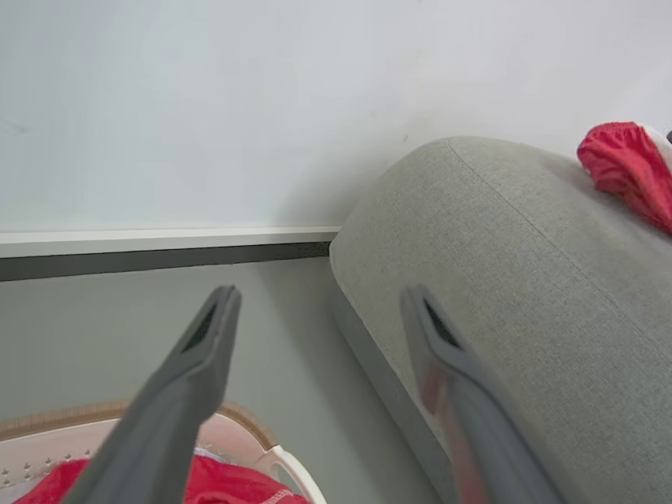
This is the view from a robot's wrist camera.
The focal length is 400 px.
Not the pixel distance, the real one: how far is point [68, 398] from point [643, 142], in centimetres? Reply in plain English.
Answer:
The straight-line distance between point [68, 398] and point [643, 142] is 63.8 cm.
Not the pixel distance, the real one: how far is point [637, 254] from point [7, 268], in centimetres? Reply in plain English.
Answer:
The straight-line distance between point [637, 254] and point [7, 268] is 65.8 cm.
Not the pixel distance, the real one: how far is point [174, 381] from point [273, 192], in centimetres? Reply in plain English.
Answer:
The straight-line distance between point [174, 381] and point [273, 192] is 51.0 cm.
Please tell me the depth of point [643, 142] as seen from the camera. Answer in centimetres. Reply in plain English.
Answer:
From the look of it, point [643, 142] is 41.5 cm from the camera.
